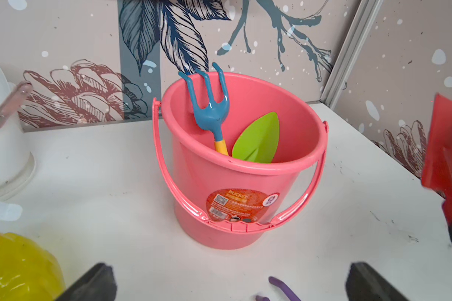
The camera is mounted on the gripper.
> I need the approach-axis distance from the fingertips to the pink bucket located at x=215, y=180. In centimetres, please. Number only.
15.1
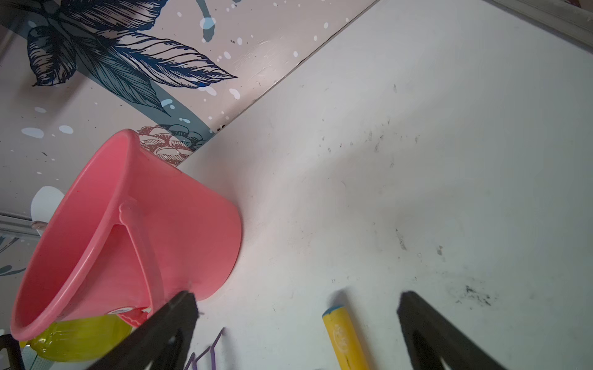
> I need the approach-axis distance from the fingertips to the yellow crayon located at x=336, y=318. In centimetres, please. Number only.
6.2
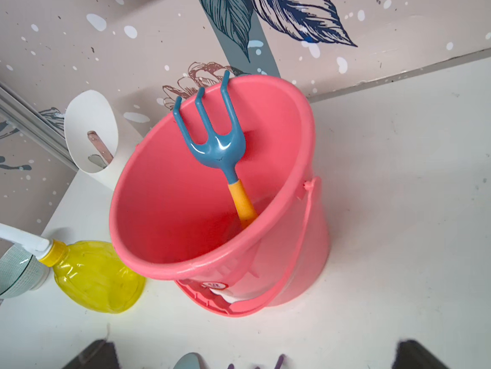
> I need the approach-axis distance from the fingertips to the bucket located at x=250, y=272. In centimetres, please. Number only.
12.6
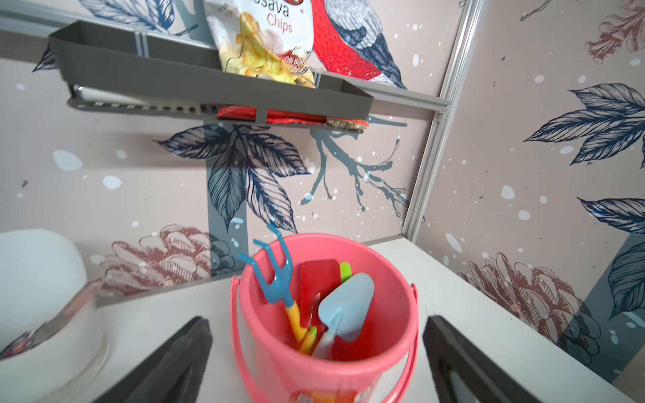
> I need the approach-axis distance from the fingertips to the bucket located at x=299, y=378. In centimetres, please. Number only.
4.7
